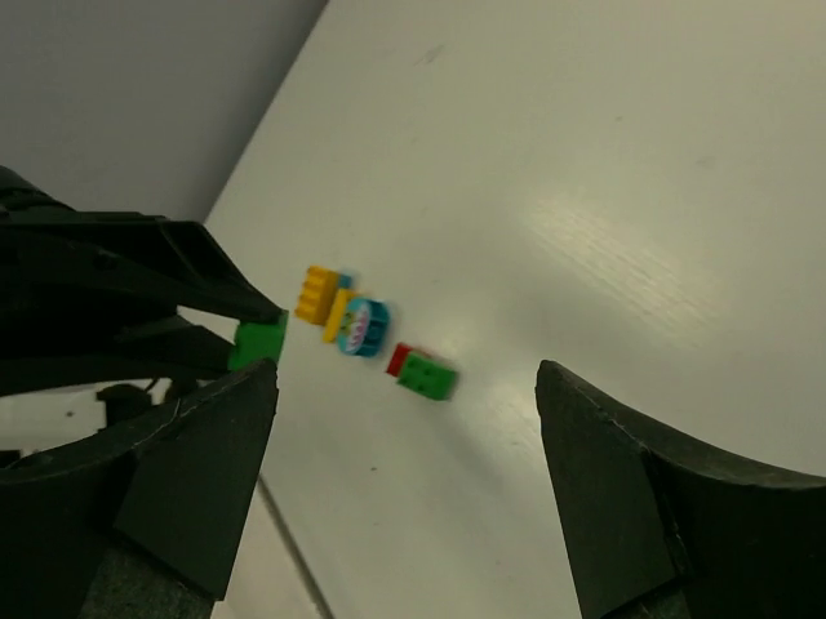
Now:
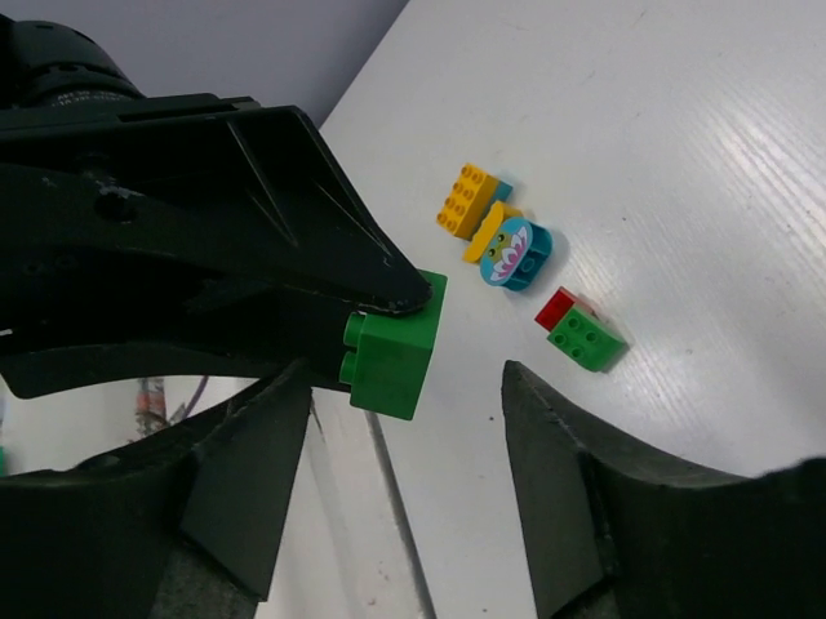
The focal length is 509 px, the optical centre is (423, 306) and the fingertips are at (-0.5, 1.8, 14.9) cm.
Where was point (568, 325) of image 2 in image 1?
[408, 367]
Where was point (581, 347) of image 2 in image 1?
[423, 382]
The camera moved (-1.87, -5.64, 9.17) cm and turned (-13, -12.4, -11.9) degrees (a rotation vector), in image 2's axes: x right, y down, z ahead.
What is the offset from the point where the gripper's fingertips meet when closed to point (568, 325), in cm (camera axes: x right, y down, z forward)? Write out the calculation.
Match in image 1: (408, 367)
Lens distortion: small
Corrected for the turn = (408, 367) rotated by (13, 12.4, 11.9) degrees = (519, 259)
Shift in y = 259 - 325 = -66 px
Pixels from centre = 259 - 306 = -47 px
Depth = (focal length * move down - pixels from centre * move ahead) / shift = (509 * (-5.64) - (-47) * 9.17) / (-66) = (-2870.76 - (-430.99)) / (-66) = -2439.77 / (-66) = 37.0 cm
Right of the camera = (x - centre x) * depth / focal length = (568 - 423) * 37.0 / 509 = 10.5 cm
Down from the camera = (y - centre y) * depth / focal length = (325 - 306) * 37.0 / 509 = 1.4 cm
From the fingertips = (right, down, depth) - fingertips = (10.5, 1.4, 37.0) - (-0.5, 1.8, 14.9) = (11.0, -0.4, 22.1) cm
If I closed now, would that point be between the fingertips? no
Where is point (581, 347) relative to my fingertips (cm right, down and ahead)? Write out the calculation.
Match in image 1: (423, 382)
Lens distortion: small
Corrected for the turn = (423, 382) rotated by (13, 12.4, 11.9) degrees = (530, 277)
Shift in y = 277 - 347 = -70 px
Pixels from centre = 277 - 306 = -29 px
Depth = (focal length * move down - pixels from centre * move ahead) / shift = (509 * (-5.64) - (-29) * 9.17) / (-70) = (-2870.76 - (-265.93)) / (-70) = -2604.83 / (-70) = 37.2 cm
Right of the camera = (x - centre x) * depth / focal length = (581 - 423) * 37.2 / 509 = 11.5 cm
Down from the camera = (y - centre y) * depth / focal length = (347 - 306) * 37.2 / 509 = 3.0 cm
From the fingertips = (right, down, depth) - fingertips = (11.5, 3.0, 37.2) - (-0.5, 1.8, 14.9) = (12.0, 1.2, 22.3) cm
If I closed now, would that point be between the fingertips? no
